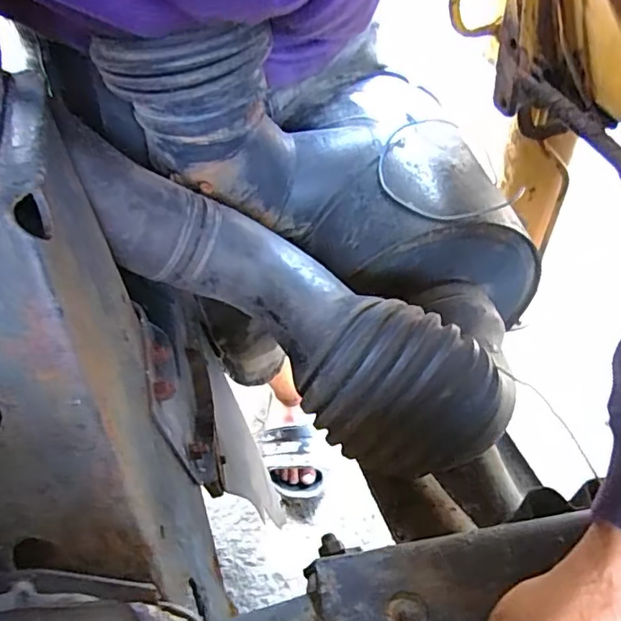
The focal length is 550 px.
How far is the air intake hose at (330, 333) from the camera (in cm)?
42.8
